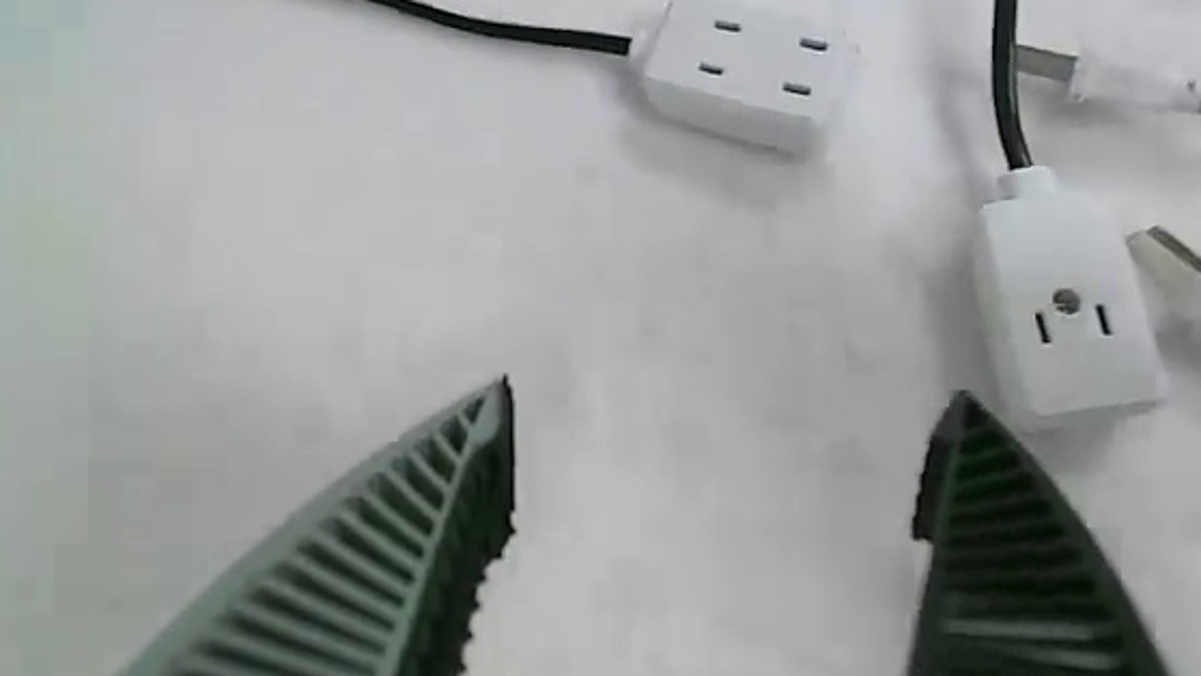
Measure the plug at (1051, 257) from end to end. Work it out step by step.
Real size ≈ 5.3 cm
Opposite edges: (1031, 169), (1088, 414)
Apparent size = √((1088 − 1031)² + (414 − 169)²) = 252 px
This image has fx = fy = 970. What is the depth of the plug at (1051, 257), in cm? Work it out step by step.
Distance = focal length × real size / apparent size = 970 × 5.3 / 252 = 20.4 cm
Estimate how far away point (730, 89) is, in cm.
23.2
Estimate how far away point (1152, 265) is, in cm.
21.8
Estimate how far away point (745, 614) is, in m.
0.21
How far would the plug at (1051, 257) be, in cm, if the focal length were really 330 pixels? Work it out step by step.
Distance = focal length × real size / apparent size = 330 × 5.3 / 252 = 6.9 cm
